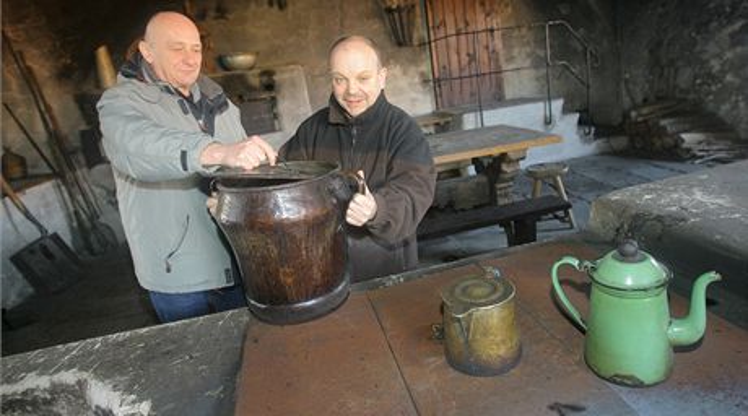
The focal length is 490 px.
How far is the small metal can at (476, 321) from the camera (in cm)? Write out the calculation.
Opposite edges: (482, 266), (482, 376)
Real size ≈ 22.2 cm
Apparent size = 376 − 266 = 110 px
Depth = focal length × real size ÷ apparent size = 490 × 22.2 ÷ 110 = 98.9 cm
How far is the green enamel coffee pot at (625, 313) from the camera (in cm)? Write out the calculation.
Opposite edges: (551, 279), (721, 279)
Real size ≈ 31.7 cm
Apparent size = 721 − 551 = 170 px
Depth = focal length × real size ÷ apparent size = 490 × 31.7 ÷ 170 = 91.4 cm
